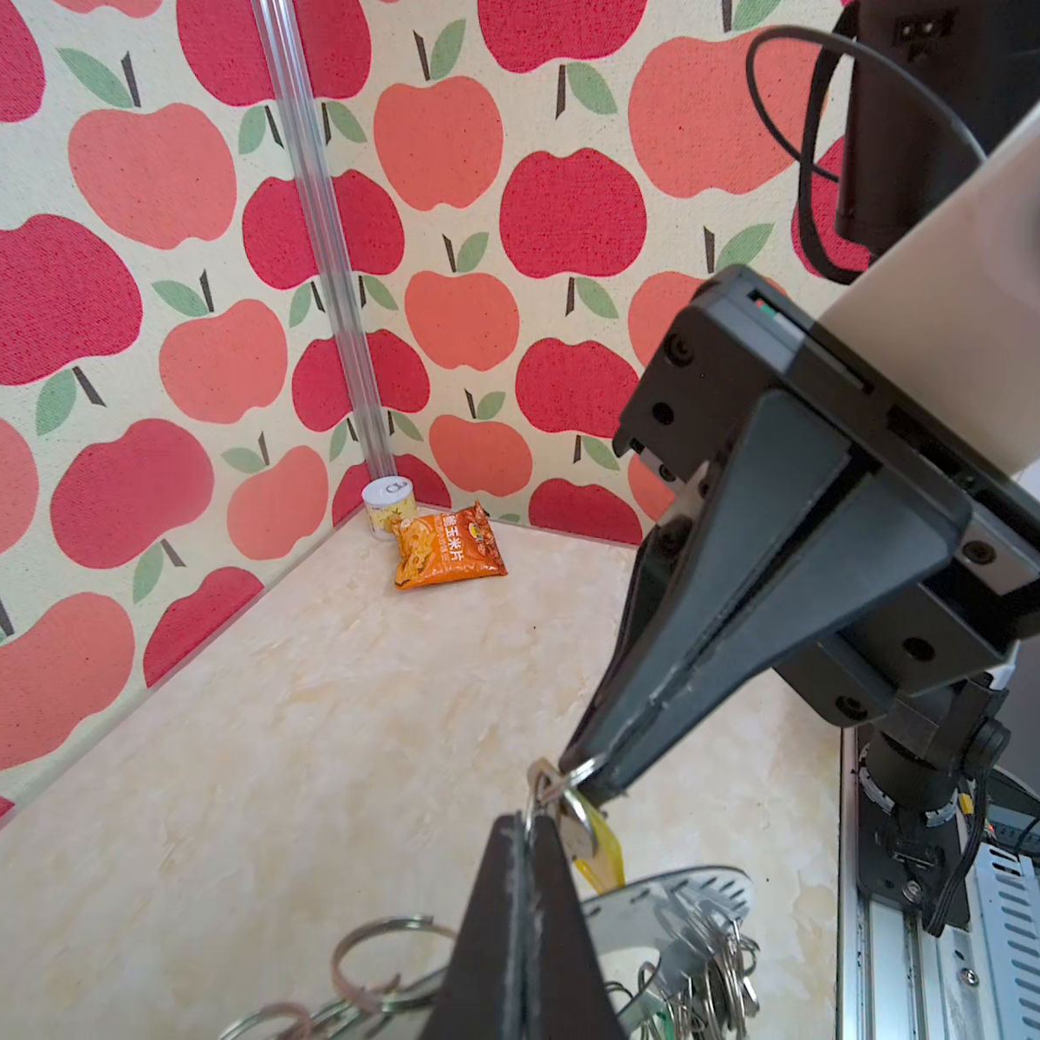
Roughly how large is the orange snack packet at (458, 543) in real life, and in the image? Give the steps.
Physical size ≈ 12.7 cm
Opposite edges: (400, 552), (494, 538)
Size in pixels = √((494 - 400)² + (552 - 538)²) = 95 px
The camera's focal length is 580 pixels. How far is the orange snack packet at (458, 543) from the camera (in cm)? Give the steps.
Depth = focal length · physical size / size in pixels = 580 · 12.7 / 95 = 77.5 cm
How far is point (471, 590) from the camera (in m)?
0.76
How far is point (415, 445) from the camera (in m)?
0.99
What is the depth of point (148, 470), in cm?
68.1
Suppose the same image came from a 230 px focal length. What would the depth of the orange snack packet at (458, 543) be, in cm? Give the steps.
Depth = focal length · physical size / size in pixels = 230 · 12.7 / 95 = 30.7 cm
